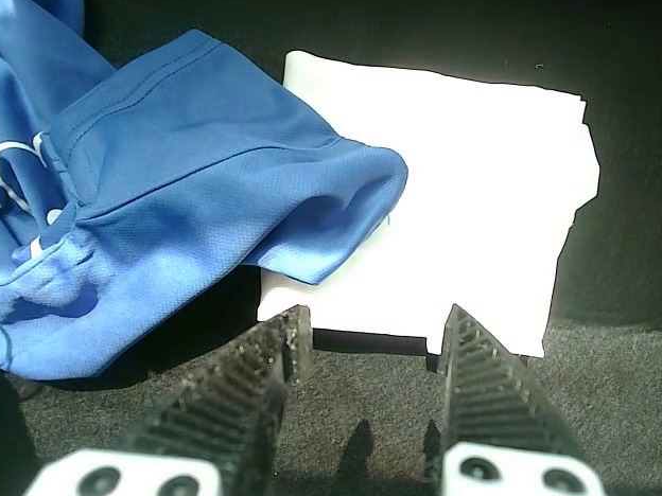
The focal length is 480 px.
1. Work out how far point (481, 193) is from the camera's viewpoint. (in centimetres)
roughly 26.8 cm
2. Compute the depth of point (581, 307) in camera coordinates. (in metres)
roughly 0.293 m
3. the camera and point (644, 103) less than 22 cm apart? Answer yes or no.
no
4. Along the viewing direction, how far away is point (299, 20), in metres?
roughly 0.273 m
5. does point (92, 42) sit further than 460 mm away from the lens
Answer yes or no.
no
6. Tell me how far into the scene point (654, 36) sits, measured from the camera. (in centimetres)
roughly 30.2 cm
